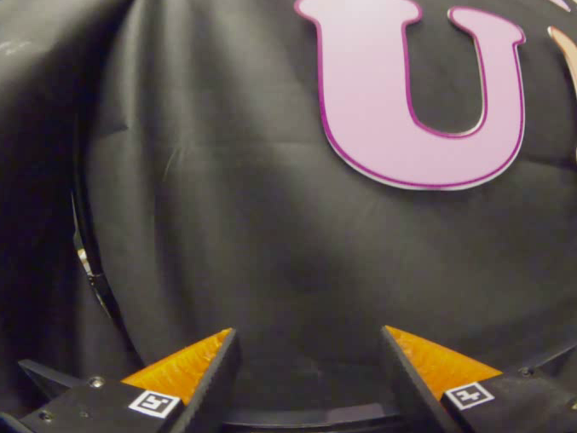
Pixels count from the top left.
Q: does the black cloth wall at column 236, row 209 exceed 20 cm in distance from the camera
Write 1 for yes and 0 for no.
A: 1
Q: How far does the spot at pixel column 268, row 228 lie from the point of view of this shot in cm? Round it. Digits only.
A: 33
Q: Please determine how far apart the black cloth wall at column 236, row 209 and the spot at pixel column 115, row 295 are. Report lengths in cm. Round it. Digits only.
A: 20
Q: The spot at pixel column 535, row 245 or the spot at pixel column 351, row 19: which one is nearer the camera?
A: spot at pixel column 351, row 19
Q: Does the spot at pixel column 115, row 295 fall at a range of less than 16 cm from the camera? Write 1 for yes and 0 for no.
A: 0
Q: Of the spot at pixel column 400, row 126 and the spot at pixel column 337, row 274, which has the smaller depth?
A: spot at pixel column 400, row 126
Q: In the actual world, the spot at pixel column 337, row 274 is how far from the spot at pixel column 400, row 126 in cm? Round it. Digits only.
A: 22
